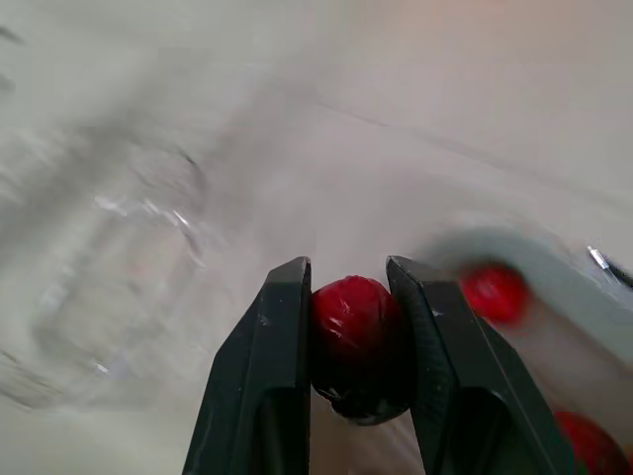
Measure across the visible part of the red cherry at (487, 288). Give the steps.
Actual span ≈ 3.0 cm
Edges: (464, 277), (525, 308)
Span in the image = sqrt((525 - 464)^2 + (308 - 277)^2) = 68 px
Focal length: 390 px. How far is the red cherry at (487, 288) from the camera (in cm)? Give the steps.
Distance from the camera = focal length * actual span / span in the image = 390 * 3.0 / 68 = 17.2 cm
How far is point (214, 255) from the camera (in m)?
0.28
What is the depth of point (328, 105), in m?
0.32
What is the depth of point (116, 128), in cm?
35.5
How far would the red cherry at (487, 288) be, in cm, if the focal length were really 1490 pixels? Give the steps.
Distance from the camera = focal length * actual span / span in the image = 1490 * 3.0 / 68 = 65.7 cm
